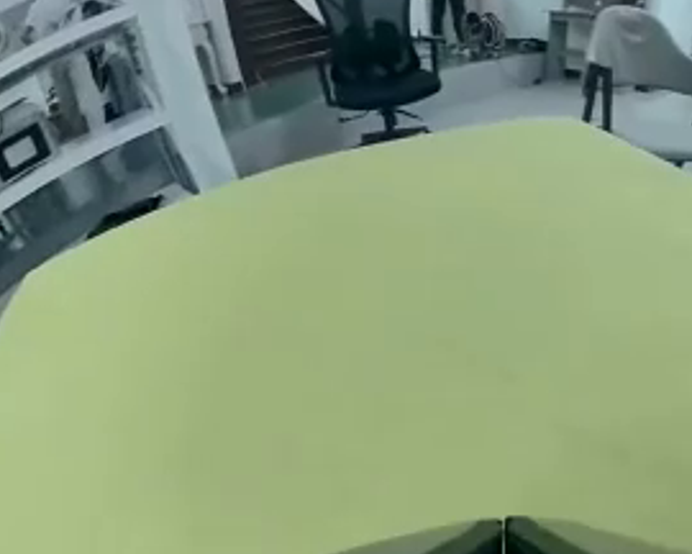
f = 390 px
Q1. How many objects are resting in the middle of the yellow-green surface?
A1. There are none; the middle of the surface is empty.

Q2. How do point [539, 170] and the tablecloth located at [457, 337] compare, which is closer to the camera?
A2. The tablecloth located at [457, 337], by the look of it.

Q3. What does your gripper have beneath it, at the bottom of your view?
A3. The yellow-green surface

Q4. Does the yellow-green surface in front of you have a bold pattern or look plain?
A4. It looks plain, with no bold pattern on it.

